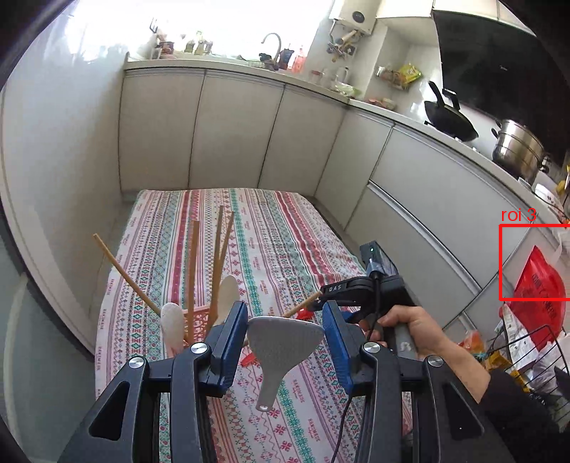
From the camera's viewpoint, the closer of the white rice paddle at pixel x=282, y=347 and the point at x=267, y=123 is the white rice paddle at pixel x=282, y=347.
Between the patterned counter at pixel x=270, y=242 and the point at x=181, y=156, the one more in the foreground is the patterned counter at pixel x=270, y=242.
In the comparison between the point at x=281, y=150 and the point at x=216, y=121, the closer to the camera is the point at x=216, y=121.
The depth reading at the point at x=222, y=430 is 8.4 inches.
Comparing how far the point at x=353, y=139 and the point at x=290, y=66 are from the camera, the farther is the point at x=290, y=66.
